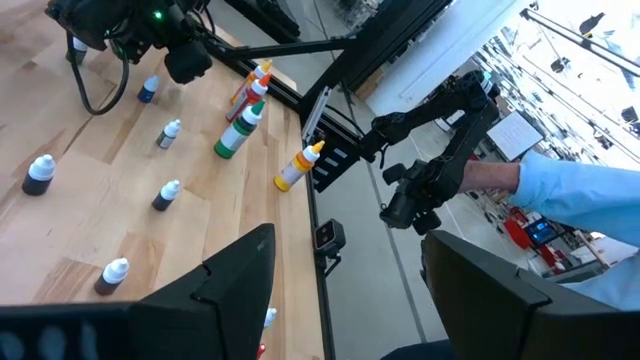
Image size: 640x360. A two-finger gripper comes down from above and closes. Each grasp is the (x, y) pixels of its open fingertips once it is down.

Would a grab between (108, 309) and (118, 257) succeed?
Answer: Yes

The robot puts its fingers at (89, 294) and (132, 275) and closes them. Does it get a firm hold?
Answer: Yes

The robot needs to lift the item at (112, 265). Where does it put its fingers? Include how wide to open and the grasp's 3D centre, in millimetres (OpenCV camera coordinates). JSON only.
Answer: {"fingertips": [[76, 277], [139, 283]], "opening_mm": 50, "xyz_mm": [-192, 88, 290]}

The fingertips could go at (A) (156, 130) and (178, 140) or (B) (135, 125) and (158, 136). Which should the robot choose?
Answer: A

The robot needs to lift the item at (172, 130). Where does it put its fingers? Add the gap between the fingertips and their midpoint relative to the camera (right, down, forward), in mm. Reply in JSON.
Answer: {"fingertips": [[153, 134], [179, 141]], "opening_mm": 34, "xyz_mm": [-214, -63, 444]}

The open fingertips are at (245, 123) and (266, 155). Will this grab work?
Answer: No

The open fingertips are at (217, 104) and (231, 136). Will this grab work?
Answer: No

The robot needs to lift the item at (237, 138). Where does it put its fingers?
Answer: [[237, 103], [258, 137]]

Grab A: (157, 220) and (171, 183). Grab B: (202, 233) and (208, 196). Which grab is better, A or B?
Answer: A

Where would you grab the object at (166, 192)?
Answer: [[148, 192], [179, 208]]

